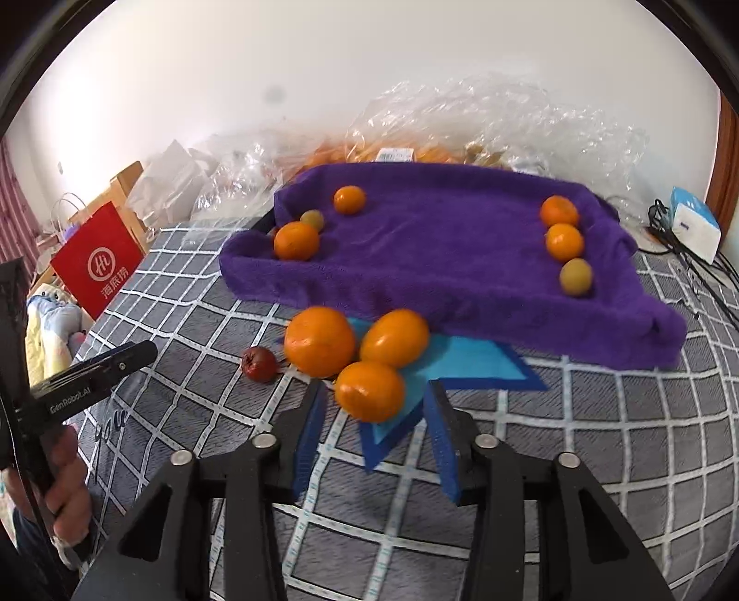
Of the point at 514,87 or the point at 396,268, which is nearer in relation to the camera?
the point at 396,268

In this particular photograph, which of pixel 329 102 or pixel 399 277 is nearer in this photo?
pixel 399 277

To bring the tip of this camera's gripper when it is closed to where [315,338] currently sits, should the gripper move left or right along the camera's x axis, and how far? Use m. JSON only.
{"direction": "left", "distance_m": 0.033}

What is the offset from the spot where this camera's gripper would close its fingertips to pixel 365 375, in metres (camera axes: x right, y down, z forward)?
(-0.006, -0.007, 0.007)

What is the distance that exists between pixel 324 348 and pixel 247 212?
0.865 feet

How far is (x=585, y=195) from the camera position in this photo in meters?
0.227

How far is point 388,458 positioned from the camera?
12.9 cm

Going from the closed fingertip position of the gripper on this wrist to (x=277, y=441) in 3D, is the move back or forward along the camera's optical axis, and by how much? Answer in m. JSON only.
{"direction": "back", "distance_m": 0.056}

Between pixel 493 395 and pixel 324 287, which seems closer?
pixel 493 395

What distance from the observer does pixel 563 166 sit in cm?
27.6

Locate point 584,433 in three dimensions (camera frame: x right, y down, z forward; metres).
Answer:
(0.116, 0.066, 0.116)

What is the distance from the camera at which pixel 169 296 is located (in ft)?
0.818

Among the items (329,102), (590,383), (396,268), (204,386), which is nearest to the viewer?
(590,383)

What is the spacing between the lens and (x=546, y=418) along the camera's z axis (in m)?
0.129

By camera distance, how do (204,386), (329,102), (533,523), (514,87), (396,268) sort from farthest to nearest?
(329,102), (514,87), (396,268), (204,386), (533,523)

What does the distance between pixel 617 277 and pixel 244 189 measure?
43.2 centimetres

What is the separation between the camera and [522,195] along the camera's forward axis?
0.869 feet

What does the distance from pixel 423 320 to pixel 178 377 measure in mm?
183

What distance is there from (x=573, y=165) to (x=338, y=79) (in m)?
0.395

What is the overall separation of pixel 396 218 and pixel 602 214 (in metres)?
0.213

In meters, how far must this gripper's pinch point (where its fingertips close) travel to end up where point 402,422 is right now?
0.027

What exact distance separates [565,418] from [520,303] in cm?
7.1

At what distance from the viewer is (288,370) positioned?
0.170m

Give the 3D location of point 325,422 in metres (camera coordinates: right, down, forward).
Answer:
(-0.027, 0.058, 0.145)

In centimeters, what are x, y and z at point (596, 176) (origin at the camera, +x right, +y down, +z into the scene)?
(31.3, -19.5, 27.6)

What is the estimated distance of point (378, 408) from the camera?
13.0 cm

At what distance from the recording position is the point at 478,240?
23.1cm
